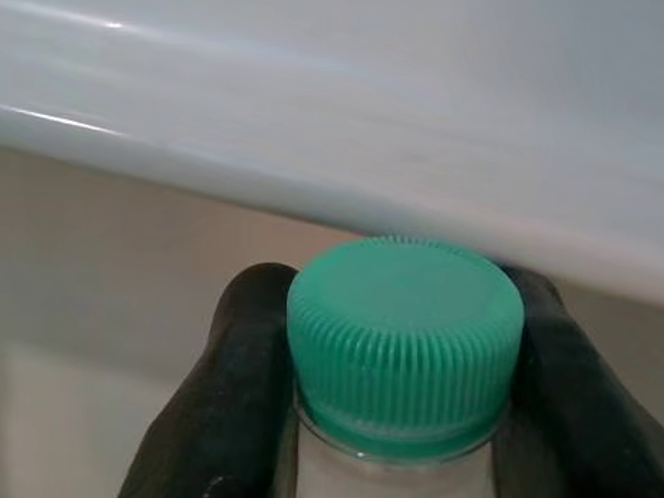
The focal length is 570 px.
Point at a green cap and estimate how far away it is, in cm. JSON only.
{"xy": [403, 327], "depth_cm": 6.6}
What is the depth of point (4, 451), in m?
0.220
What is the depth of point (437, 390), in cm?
6.4
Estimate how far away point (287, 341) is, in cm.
7.2
